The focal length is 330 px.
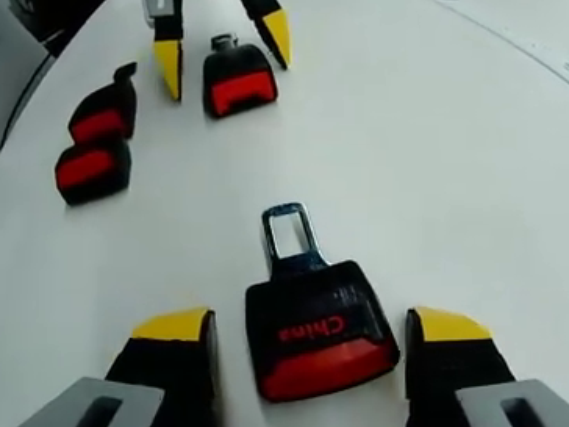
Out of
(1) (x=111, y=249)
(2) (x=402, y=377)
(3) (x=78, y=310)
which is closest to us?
(2) (x=402, y=377)

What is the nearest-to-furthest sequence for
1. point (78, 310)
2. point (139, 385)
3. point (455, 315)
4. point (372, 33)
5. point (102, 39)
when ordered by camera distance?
point (139, 385) → point (455, 315) → point (78, 310) → point (372, 33) → point (102, 39)

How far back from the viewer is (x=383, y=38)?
0.282 m

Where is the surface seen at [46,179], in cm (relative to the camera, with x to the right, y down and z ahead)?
(-20.4, -2.2, 23.0)

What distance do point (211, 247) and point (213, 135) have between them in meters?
0.093

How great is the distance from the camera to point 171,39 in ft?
0.760

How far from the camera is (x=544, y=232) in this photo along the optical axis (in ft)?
0.447

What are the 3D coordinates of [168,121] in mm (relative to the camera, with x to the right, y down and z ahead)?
(-93, -71, 245)

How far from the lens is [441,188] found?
0.166 m

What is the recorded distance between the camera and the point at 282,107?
0.231m

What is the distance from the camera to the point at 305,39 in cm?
29.8

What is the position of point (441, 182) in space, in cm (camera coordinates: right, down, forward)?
(8.7, -1.6, 16.9)

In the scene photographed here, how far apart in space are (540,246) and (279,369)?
138mm

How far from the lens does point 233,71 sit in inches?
8.48

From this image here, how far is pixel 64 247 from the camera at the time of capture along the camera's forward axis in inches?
7.12

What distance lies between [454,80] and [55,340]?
0.327 metres

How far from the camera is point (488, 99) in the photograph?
205 millimetres

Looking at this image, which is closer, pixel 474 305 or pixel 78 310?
pixel 474 305

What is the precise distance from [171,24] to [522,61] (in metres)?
0.324

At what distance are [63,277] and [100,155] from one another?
8.1 cm

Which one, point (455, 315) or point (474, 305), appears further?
point (474, 305)

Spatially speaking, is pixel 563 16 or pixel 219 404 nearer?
pixel 219 404

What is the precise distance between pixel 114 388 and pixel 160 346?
0.074ft
